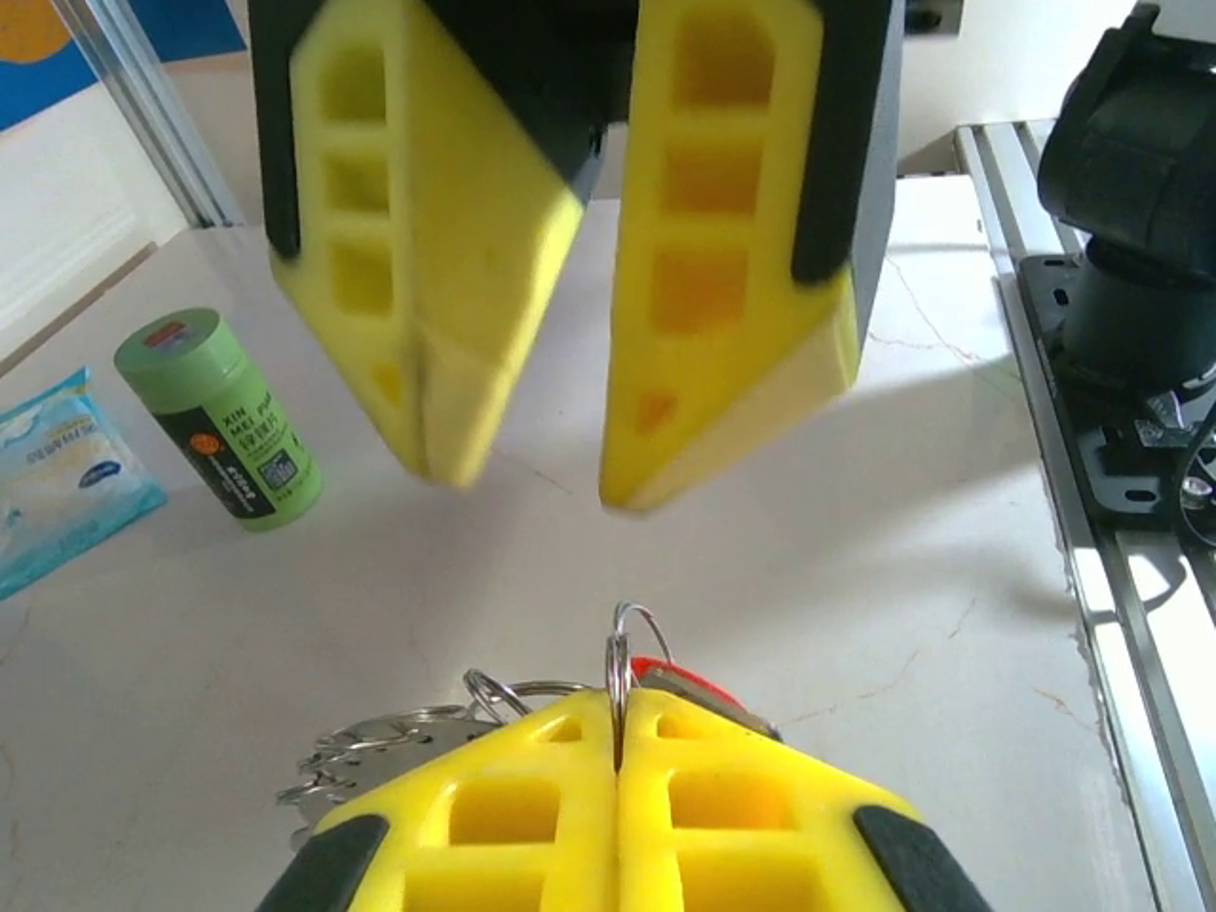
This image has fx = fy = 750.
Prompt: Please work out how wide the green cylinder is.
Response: approximately 4.8cm

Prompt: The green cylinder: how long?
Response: approximately 11.4cm

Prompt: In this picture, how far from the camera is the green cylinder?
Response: approximately 32.2cm

